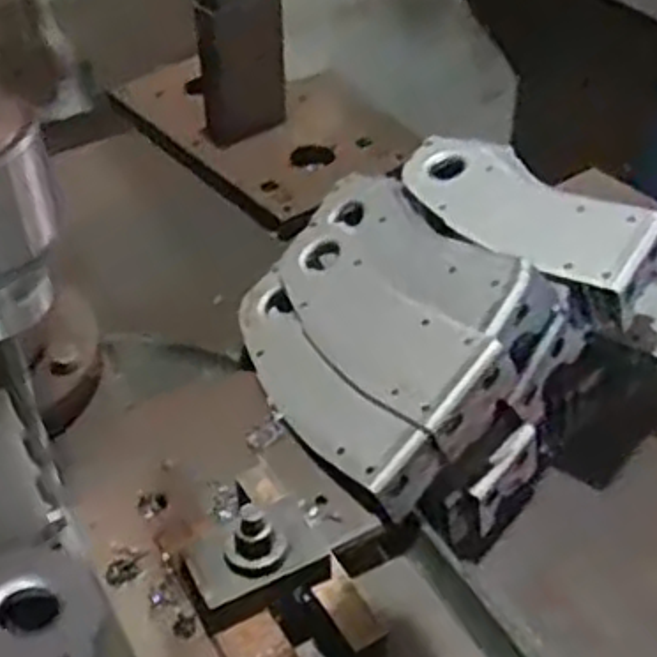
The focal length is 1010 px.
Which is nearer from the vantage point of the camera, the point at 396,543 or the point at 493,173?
the point at 396,543

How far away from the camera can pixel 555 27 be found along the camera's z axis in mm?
1555

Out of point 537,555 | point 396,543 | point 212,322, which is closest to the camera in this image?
point 396,543

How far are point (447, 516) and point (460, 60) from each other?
1.281 metres

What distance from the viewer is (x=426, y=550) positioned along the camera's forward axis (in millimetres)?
549

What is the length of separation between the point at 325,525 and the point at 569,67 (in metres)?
1.223

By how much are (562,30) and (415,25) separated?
25.6 centimetres

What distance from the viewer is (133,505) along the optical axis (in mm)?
506

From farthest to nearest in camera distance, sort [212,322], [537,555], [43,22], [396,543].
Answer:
[43,22], [212,322], [537,555], [396,543]

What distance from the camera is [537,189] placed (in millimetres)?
638

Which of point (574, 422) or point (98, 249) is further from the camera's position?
point (98, 249)

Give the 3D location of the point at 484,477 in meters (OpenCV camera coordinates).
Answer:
(0.085, 0.082, 0.582)

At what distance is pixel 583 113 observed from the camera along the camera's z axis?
5.283 feet

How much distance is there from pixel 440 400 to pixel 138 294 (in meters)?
0.390

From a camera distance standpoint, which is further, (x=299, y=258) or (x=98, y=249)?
(x=98, y=249)

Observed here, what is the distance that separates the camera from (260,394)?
590 millimetres

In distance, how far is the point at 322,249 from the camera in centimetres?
64.4

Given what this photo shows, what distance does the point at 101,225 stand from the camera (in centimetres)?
90.6

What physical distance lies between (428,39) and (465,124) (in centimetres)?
17.4

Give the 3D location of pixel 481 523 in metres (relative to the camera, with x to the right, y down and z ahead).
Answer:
(0.084, 0.109, 0.591)

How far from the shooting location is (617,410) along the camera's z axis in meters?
0.645

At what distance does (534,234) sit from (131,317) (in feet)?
1.233

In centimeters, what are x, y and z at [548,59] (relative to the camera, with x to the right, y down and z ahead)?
(33.6, -41.8, 160.5)
